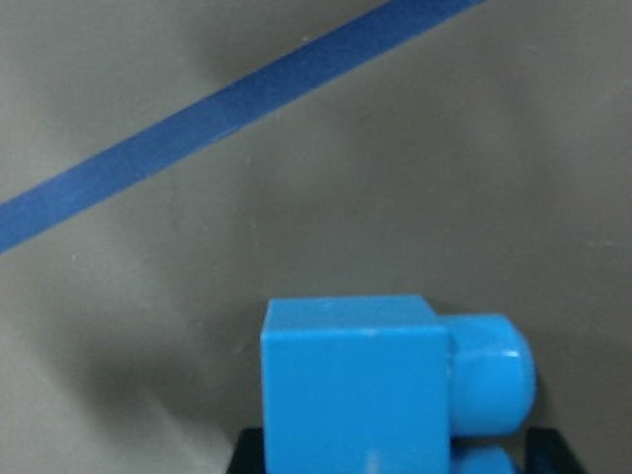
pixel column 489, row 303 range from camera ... 15.5 centimeters
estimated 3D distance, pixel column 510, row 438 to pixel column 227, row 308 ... 7.9 centimeters
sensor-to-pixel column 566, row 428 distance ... 15.9 centimeters
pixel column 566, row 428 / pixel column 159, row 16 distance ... 14.2 centimeters
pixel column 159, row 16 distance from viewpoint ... 14.6 centimeters
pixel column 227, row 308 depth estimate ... 15.5 centimeters
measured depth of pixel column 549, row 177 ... 15.1 centimeters
